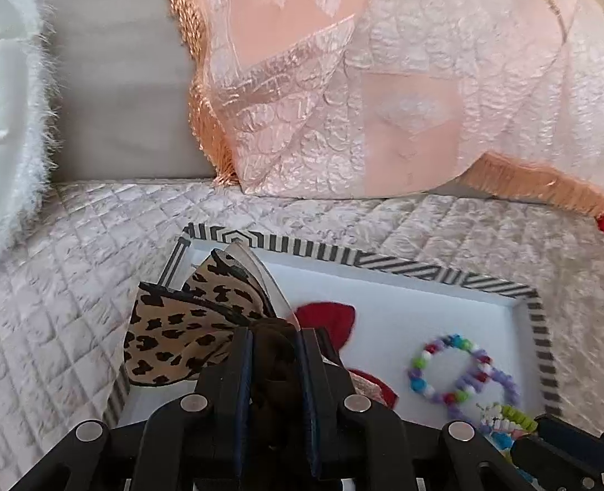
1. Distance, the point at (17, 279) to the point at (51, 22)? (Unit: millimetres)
277 mm
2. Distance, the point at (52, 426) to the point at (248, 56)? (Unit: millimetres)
346 mm
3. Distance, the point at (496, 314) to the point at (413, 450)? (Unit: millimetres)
275 mm
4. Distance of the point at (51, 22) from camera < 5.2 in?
no
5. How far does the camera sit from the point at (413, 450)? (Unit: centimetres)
6.6 cm
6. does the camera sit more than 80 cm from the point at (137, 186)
no
